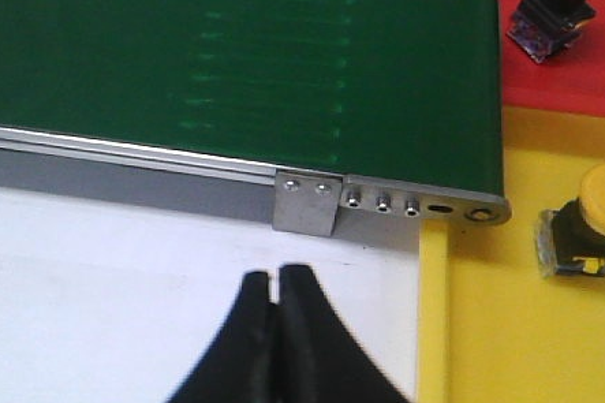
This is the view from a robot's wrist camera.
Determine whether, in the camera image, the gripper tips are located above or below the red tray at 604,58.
below
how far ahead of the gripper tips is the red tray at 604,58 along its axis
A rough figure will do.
13 in
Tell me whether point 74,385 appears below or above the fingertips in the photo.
below
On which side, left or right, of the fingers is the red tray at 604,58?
right
